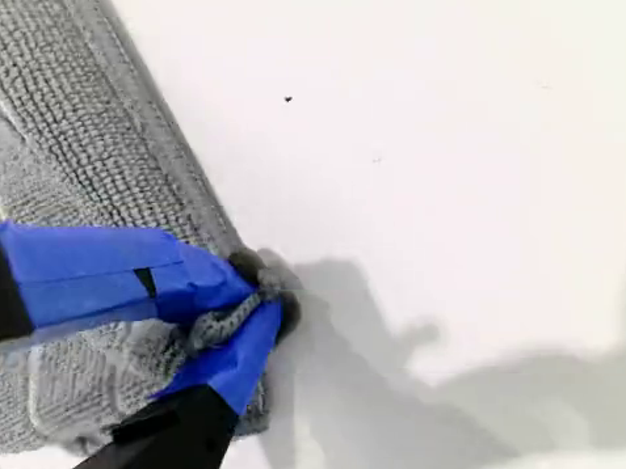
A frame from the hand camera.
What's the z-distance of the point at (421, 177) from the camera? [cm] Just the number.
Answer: 12.3
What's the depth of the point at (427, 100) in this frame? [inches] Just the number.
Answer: 4.7
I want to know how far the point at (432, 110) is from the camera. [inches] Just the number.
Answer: 4.7
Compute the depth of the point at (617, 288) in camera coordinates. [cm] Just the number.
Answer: 10.9
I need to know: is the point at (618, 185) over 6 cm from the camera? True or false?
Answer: True.
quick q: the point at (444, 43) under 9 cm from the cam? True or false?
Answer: False.
